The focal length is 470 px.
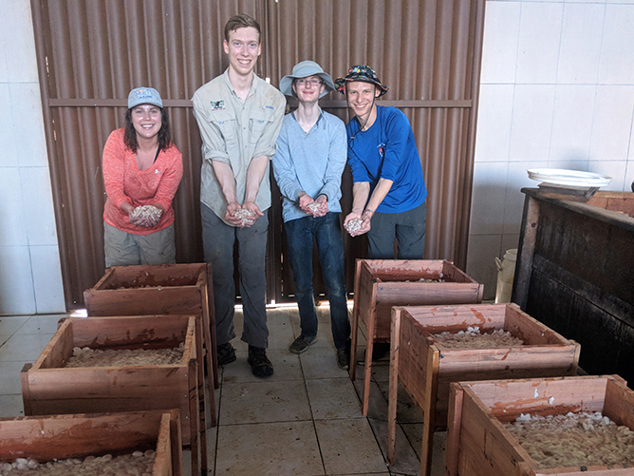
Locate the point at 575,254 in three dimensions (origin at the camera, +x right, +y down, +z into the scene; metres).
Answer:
(1.25, 0.08, 2.25)

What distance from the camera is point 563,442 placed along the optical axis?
3.83 feet

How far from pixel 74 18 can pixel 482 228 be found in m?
3.15

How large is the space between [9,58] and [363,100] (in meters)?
2.32

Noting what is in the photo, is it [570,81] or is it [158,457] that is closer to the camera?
[158,457]

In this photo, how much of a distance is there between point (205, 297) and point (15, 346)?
172 cm

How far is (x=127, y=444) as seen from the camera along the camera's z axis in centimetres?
114

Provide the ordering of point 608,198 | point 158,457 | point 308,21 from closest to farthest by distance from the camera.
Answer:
point 158,457, point 608,198, point 308,21

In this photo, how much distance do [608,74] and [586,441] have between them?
315cm

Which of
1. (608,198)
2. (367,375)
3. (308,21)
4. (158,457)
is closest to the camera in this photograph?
(158,457)

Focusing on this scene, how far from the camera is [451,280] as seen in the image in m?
2.24

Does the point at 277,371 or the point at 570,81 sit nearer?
the point at 277,371

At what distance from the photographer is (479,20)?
3.21 meters

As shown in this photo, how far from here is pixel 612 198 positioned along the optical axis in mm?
2551

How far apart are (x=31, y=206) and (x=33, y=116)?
60 cm

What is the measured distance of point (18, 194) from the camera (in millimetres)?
3181

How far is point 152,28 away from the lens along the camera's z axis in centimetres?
302

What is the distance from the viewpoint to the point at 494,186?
3.51 metres

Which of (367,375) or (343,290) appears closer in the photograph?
(367,375)

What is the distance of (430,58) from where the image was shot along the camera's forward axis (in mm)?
3267

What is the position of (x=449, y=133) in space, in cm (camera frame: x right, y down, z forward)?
(96, -76, 341)

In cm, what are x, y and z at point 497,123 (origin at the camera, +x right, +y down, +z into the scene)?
(132, -84, 341)

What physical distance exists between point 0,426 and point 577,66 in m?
3.85
